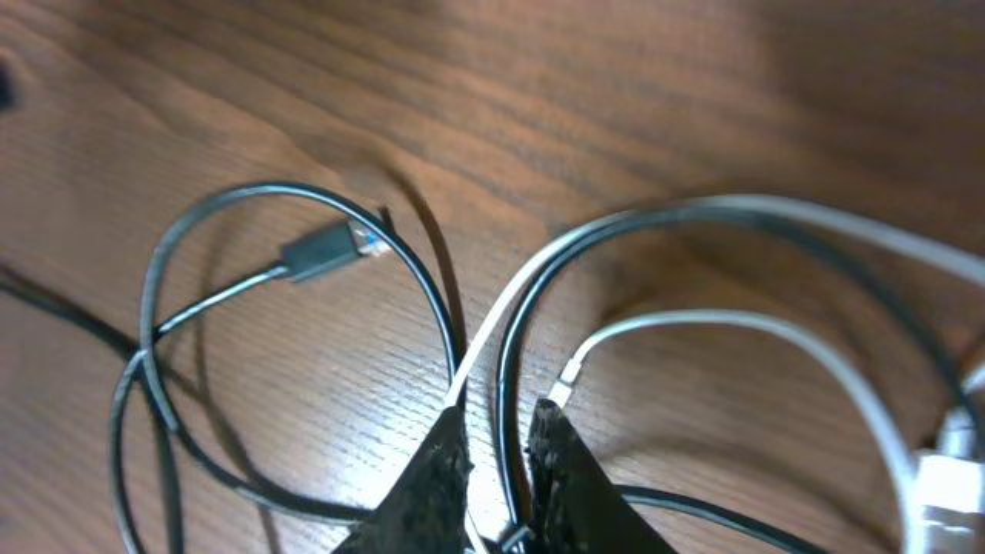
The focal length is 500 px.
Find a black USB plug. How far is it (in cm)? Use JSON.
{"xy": [340, 243], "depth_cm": 18.2}
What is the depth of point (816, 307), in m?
0.150
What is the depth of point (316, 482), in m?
0.182
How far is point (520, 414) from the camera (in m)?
0.167
